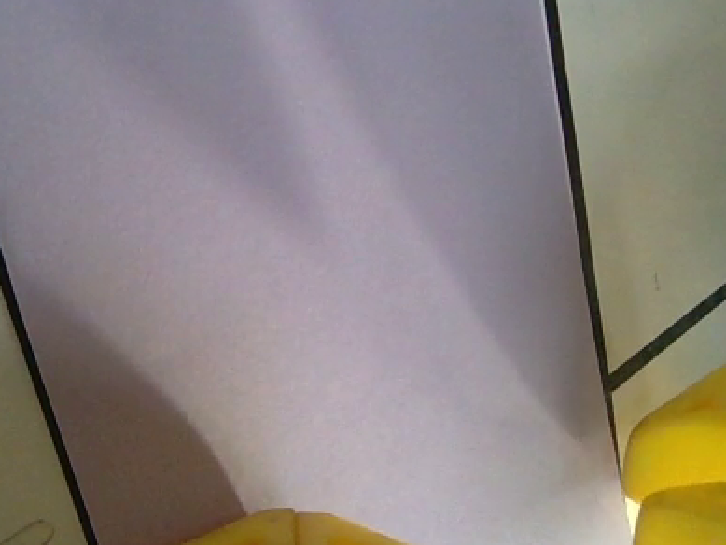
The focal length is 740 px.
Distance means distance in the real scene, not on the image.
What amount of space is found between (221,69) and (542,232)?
0.068 metres

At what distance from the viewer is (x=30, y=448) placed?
71 mm

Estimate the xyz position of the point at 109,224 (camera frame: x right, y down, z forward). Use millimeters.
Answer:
(-27, -5, 77)

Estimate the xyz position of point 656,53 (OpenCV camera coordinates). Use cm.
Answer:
(5.9, -4.4, 15.8)

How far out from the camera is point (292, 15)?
9.3cm

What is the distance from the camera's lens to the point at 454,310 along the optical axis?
117 millimetres

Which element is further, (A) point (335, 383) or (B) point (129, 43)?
(A) point (335, 383)

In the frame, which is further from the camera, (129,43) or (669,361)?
(669,361)

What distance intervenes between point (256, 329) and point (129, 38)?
37 mm

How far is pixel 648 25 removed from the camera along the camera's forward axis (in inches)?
6.11

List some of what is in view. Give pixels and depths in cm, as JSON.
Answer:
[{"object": "paper", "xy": [241, 111], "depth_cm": 8.8}]

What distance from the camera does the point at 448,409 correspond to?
117 millimetres

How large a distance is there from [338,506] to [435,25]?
71 millimetres

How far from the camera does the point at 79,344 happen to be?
75 millimetres

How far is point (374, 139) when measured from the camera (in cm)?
10.3

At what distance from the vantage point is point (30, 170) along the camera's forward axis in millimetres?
70

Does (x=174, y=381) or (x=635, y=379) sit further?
(x=635, y=379)

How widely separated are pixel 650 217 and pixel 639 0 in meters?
0.043
